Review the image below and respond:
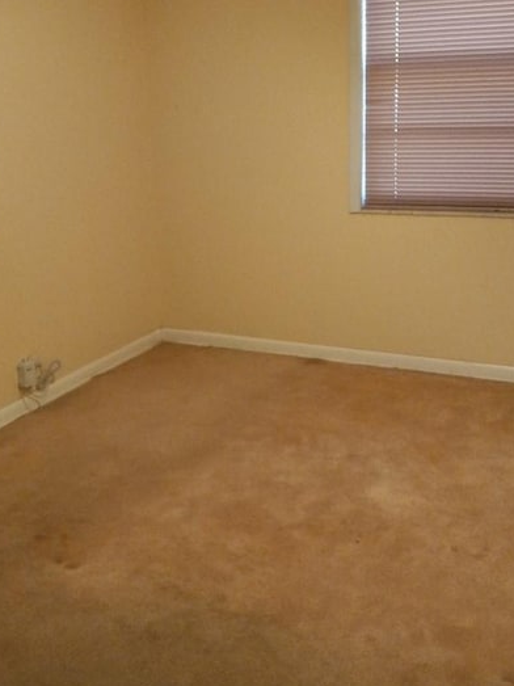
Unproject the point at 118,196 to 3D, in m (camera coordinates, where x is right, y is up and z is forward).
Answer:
(-0.77, 0.81, 4.70)

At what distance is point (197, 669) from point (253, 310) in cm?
278

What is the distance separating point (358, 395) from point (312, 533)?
4.39ft

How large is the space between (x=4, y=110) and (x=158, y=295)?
163 centimetres

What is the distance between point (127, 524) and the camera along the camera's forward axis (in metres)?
3.13

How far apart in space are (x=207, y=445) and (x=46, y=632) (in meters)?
1.36

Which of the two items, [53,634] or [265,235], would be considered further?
[265,235]

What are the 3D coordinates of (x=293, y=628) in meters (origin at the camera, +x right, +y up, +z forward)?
(0.10, -0.81, 2.53)

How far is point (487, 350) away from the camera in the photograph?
14.5 feet

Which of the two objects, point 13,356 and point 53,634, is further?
point 13,356

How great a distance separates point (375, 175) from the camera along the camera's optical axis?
445cm

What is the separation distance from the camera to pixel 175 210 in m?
5.01

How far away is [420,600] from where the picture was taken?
2648 mm

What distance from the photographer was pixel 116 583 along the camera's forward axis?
109 inches

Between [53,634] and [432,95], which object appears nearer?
[53,634]

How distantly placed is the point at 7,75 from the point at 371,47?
179 cm

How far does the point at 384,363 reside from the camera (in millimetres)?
4666

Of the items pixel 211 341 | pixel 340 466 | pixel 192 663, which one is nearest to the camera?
pixel 192 663

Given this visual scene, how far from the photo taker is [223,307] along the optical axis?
5.02 metres

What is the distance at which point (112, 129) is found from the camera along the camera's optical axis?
4586 mm

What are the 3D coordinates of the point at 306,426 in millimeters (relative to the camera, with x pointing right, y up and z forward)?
(221, -376, 3929)

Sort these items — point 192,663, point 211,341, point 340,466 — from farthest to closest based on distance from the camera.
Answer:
point 211,341 > point 340,466 > point 192,663

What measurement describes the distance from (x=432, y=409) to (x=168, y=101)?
89.7 inches
